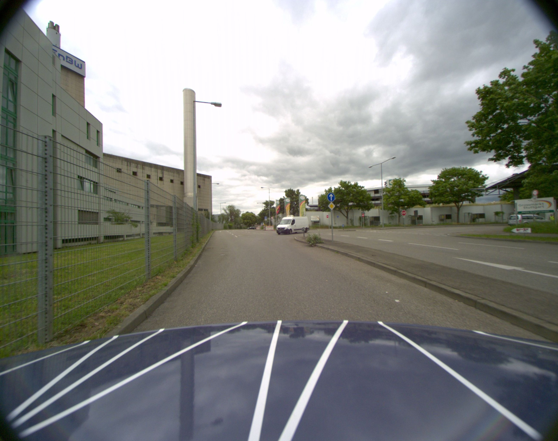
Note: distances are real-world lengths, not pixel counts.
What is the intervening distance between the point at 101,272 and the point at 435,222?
5914cm

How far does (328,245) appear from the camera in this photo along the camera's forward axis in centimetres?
1224

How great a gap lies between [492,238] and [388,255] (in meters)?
11.3

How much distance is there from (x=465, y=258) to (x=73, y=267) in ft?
47.6

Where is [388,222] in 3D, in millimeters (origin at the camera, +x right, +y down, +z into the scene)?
(26428, -94, 47826)

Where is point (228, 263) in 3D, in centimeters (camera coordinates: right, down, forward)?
(-219, 173, 835)

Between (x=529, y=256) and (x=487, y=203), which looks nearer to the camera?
(x=529, y=256)

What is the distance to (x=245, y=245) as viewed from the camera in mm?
15304

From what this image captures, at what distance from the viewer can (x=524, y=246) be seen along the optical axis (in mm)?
10927

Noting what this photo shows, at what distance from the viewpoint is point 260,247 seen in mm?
13324

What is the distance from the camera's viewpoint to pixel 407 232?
2538 centimetres

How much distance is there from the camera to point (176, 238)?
24.8 ft

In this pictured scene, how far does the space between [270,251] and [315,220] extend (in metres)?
36.9

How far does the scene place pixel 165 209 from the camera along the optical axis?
20.9 ft

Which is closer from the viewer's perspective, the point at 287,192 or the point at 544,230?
the point at 544,230

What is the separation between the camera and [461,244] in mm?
12684

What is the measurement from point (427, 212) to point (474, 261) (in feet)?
163

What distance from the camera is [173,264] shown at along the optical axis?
7.32 metres

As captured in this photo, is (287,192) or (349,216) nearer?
(349,216)

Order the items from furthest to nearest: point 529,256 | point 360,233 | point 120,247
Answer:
point 360,233 → point 120,247 → point 529,256

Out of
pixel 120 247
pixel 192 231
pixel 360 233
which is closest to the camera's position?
pixel 192 231

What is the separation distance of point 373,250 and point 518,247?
8.06 meters

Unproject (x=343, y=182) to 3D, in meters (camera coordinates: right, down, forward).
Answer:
(14.17, -8.97, 44.12)
